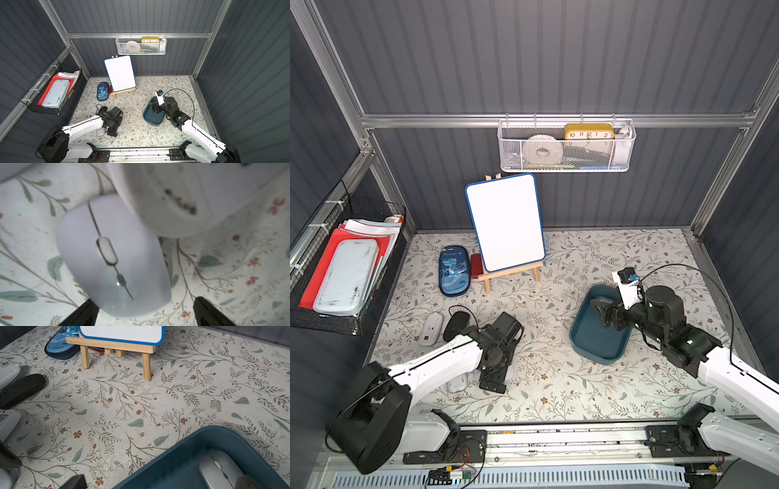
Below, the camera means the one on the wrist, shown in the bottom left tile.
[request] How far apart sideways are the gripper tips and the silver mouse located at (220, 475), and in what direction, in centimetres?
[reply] 8.6 centimetres right
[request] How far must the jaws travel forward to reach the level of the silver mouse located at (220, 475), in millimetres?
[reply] approximately 113 millimetres
